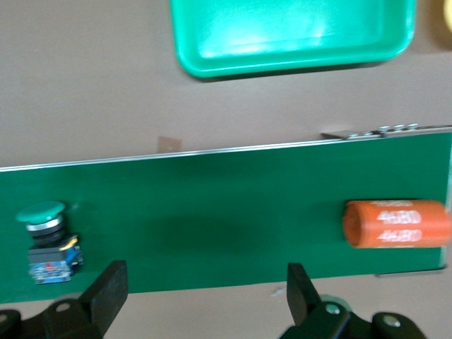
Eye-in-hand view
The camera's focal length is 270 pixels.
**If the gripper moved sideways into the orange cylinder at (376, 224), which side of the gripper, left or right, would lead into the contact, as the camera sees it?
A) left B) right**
B

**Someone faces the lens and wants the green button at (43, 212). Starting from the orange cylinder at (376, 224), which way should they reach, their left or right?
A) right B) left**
A

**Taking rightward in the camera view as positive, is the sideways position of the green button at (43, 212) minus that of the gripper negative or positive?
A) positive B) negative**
B

